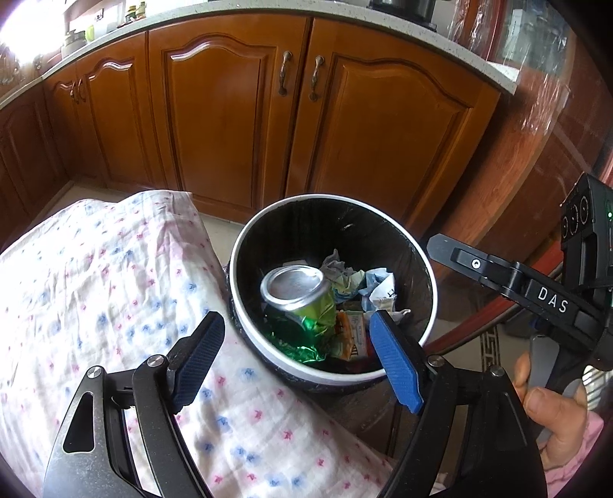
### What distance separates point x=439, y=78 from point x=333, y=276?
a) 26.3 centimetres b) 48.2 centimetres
b

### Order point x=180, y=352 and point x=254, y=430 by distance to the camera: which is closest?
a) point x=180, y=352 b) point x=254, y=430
a

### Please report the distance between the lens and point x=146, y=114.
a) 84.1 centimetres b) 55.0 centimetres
b

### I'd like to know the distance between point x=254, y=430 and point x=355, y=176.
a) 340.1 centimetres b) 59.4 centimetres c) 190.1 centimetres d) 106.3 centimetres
b

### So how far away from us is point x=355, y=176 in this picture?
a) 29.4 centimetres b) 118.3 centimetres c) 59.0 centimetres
c

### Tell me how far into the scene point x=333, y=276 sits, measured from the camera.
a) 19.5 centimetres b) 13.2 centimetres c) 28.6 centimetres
c

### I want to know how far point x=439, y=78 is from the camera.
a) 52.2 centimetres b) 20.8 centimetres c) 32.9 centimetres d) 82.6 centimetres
c

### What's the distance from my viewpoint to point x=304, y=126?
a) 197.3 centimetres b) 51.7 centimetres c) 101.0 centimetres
b

